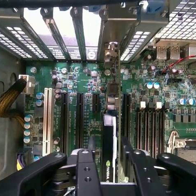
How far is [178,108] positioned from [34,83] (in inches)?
7.83

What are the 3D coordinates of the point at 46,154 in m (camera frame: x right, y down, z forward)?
(-0.065, 0.070, 0.198)

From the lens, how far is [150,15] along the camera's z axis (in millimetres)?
112

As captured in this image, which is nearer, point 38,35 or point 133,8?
point 133,8

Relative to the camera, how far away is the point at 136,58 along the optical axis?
0.700ft

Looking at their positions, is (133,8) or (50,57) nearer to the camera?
(133,8)

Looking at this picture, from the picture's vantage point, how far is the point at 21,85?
160 mm

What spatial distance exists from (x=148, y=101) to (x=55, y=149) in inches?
5.50

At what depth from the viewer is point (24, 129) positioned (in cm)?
20.6

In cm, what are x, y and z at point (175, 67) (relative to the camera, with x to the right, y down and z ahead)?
(10.7, -4.3, 22.3)

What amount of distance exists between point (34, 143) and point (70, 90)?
0.08 meters

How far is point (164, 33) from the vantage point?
175 millimetres

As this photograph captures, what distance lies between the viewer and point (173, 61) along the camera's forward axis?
0.21 meters

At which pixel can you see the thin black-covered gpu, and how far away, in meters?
[108, 132], 0.139 meters

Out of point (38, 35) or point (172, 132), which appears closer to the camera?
point (38, 35)

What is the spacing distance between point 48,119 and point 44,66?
0.234 feet

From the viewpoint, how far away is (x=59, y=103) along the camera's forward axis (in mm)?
213

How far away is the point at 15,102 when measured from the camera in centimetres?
19.6
